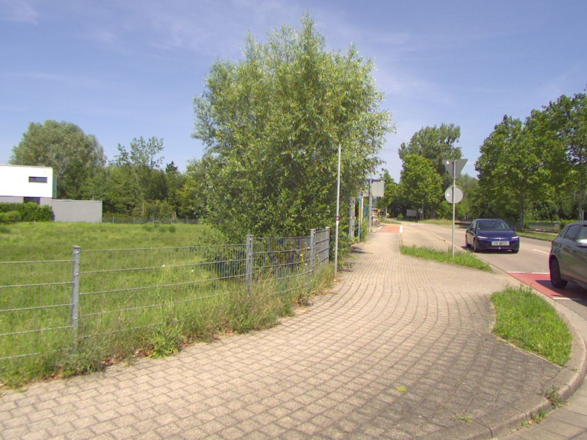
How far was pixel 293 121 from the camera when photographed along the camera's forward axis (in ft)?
36.9

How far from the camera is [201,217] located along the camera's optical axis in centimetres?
1193

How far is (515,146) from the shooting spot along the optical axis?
49667 millimetres

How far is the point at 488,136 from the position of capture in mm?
52831

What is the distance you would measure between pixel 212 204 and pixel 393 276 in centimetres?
499

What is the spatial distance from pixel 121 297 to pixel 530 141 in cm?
4897

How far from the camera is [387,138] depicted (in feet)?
47.4

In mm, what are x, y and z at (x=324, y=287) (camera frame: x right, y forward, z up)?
(564, 8341, -1188)

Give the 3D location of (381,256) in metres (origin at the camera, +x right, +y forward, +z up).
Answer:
(2.98, 15.42, -1.19)

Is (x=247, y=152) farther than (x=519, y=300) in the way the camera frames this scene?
Yes

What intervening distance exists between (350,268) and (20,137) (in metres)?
77.7

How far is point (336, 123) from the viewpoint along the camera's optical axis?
457 inches

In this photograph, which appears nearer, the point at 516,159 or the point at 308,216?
the point at 308,216

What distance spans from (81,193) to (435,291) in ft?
241

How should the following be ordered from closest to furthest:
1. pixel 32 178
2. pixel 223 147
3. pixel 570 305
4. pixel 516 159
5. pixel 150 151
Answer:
pixel 570 305
pixel 223 147
pixel 516 159
pixel 32 178
pixel 150 151

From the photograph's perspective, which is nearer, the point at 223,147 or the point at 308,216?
the point at 308,216

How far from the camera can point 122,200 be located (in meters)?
73.3

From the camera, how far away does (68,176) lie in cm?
7246

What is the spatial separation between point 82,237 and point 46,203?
28.5 meters

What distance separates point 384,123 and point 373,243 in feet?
26.0

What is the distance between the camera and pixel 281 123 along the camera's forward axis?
436 inches

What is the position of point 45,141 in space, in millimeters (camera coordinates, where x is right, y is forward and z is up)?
(-41407, 72753, 12544)

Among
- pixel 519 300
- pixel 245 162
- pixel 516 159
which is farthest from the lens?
pixel 516 159
